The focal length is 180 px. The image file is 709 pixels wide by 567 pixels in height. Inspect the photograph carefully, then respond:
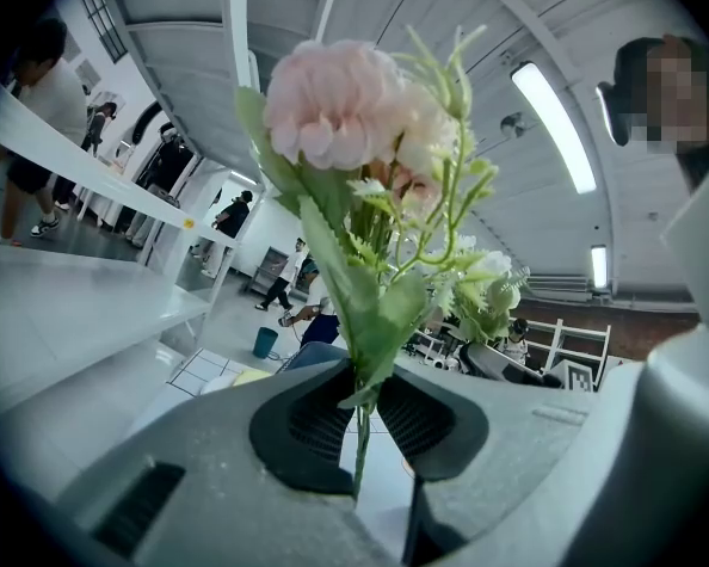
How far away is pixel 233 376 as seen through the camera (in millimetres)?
314

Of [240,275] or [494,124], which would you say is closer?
[494,124]

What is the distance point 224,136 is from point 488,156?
7.702ft

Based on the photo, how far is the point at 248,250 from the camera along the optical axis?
4.378m

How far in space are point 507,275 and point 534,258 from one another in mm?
3956

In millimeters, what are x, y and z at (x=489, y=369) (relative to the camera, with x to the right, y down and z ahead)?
(159, 106, 173)

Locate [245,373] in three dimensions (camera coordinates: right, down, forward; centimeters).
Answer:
(-22.3, 18.4, 32.3)

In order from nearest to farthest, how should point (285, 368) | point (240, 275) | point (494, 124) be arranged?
point (285, 368) < point (494, 124) < point (240, 275)

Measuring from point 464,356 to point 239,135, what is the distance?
1.021m

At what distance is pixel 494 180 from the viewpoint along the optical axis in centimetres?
165.1

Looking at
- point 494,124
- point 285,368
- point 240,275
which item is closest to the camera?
point 285,368

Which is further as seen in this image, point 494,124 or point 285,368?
point 494,124

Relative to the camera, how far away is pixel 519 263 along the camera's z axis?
2.929m

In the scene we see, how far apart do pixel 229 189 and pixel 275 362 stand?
480.0 centimetres

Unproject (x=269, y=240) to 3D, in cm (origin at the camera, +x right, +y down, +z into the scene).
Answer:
(-229.5, -112.6, 453.3)

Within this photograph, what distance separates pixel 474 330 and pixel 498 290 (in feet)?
0.215

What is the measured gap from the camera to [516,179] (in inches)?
56.87

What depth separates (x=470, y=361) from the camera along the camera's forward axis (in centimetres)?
19.4

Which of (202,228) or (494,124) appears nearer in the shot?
(202,228)

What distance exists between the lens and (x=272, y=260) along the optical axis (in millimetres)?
4610

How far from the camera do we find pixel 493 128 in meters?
1.075

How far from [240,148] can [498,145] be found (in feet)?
7.284

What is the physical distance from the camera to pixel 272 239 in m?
4.558
